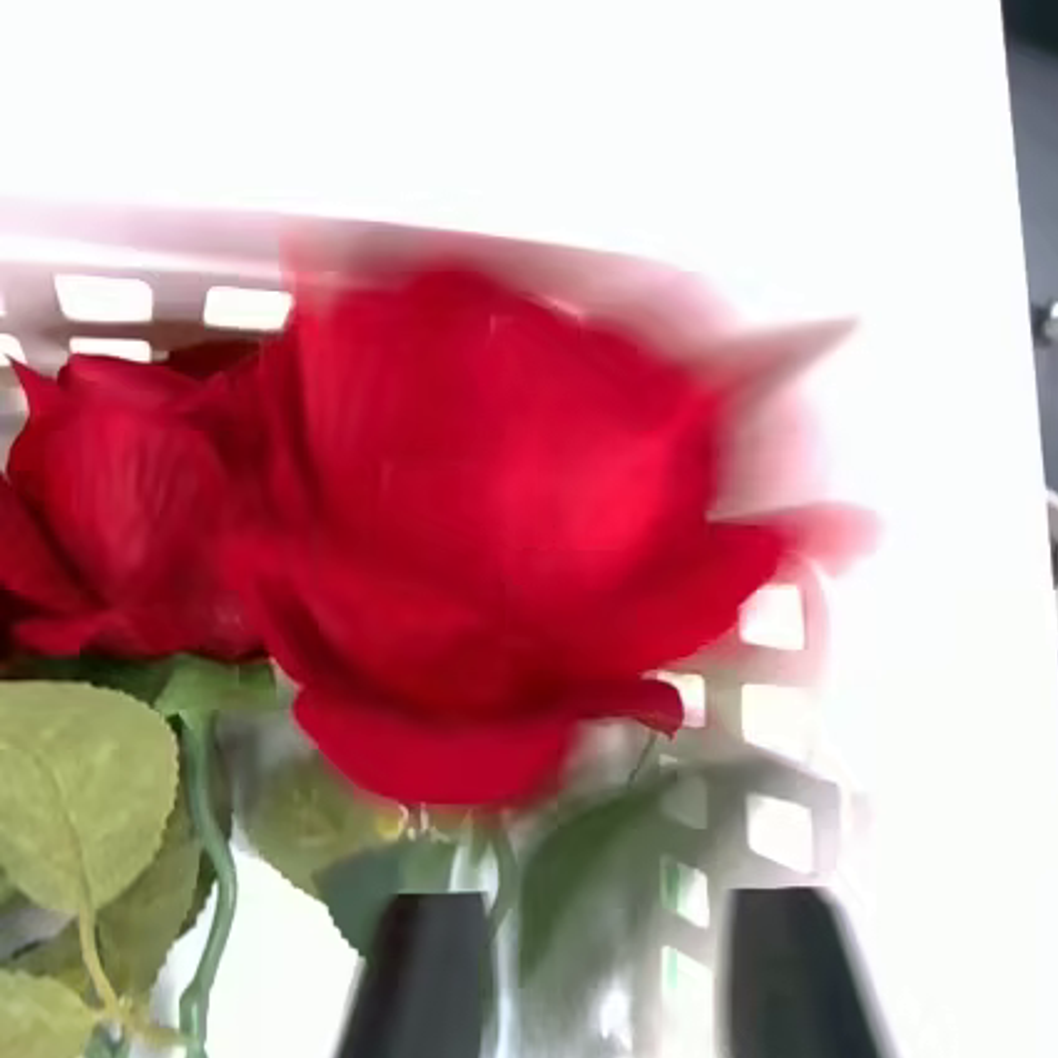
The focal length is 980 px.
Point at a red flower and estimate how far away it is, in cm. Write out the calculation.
Position in the image: (110, 506)
Opposite edges: (130, 364), (130, 655)
Apparent span = 655 - 364 = 291 px
Actual span ≈ 5.4 cm
Distance from the camera = focal length · actual span / apparent span = 980 · 5.4 / 291 = 18.2 cm
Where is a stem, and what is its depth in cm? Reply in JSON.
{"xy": [217, 855], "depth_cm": 21.6}
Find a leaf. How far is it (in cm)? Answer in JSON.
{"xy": [80, 792], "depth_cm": 17.2}
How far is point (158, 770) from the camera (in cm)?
17.5
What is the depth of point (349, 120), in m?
0.272
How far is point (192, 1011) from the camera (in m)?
0.216
